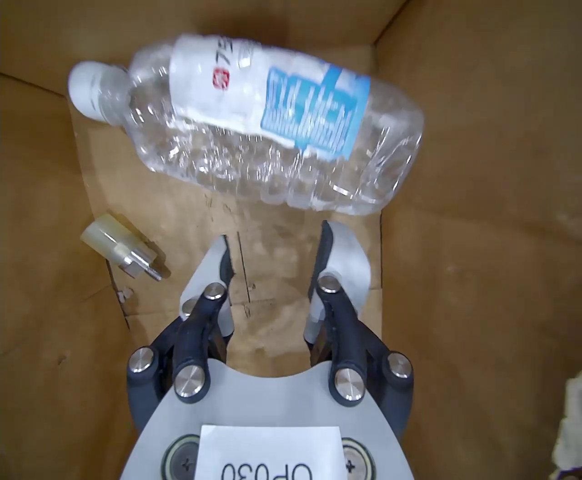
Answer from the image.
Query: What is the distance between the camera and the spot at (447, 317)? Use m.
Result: 0.100 m
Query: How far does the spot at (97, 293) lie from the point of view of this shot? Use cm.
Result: 16.8 cm
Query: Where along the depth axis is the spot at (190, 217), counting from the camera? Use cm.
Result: 16.5 cm
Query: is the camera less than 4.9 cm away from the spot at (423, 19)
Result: no
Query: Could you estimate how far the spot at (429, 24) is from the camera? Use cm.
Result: 8.3 cm
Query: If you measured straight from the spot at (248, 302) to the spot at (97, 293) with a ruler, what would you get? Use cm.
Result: 11.4 cm
